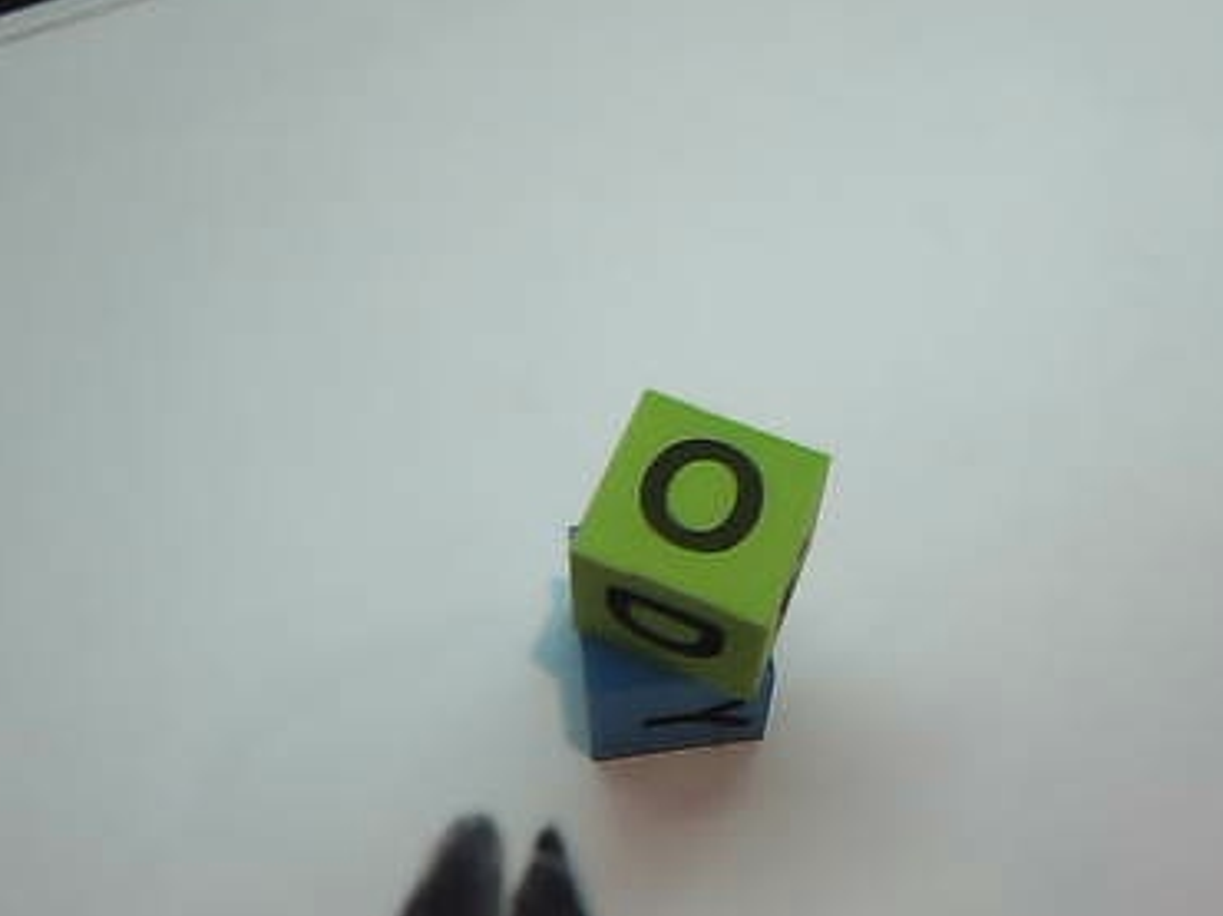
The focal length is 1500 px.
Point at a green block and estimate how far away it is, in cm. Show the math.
Pixel: (692, 537)
Endpoints: (648, 660), (736, 424)
Apparent size = sqrt((736 - 648)^2 + (660 - 424)^2) = 252 px
Real size ≈ 6.5 cm
Distance from the camera = focal length * real size / apparent size = 1500 * 6.5 / 252 = 38.7 cm
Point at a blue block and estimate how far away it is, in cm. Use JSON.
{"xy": [649, 709], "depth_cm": 40.0}
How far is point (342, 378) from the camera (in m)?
0.50
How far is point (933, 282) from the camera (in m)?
0.53
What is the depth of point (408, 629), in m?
0.45
